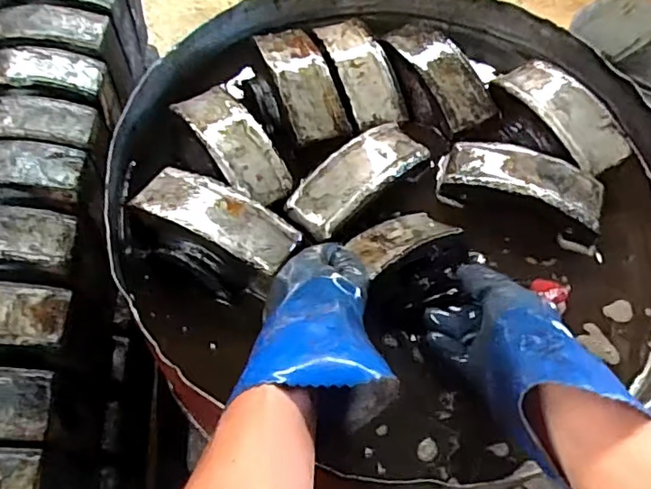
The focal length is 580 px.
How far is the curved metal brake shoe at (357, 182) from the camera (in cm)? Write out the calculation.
Edges: (296, 223), (406, 134)
True span across the view ≈ 14.0 cm
Span in the image = sqrt((406 - 296)^2 + (223 - 134)^2) = 141 px
Distance from the camera = focal length * true span / span in the image = 580 * 14.0 / 141 = 57.6 cm
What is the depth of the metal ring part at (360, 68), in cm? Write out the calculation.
Edges: (340, 22), (387, 123)
True span across the view ≈ 12.4 cm
Span in the image = sqrt((387 - 340)^2 + (123 - 22)^2) = 111 px
Distance from the camera = focal length * true span / span in the image = 580 * 12.4 / 111 = 64.8 cm
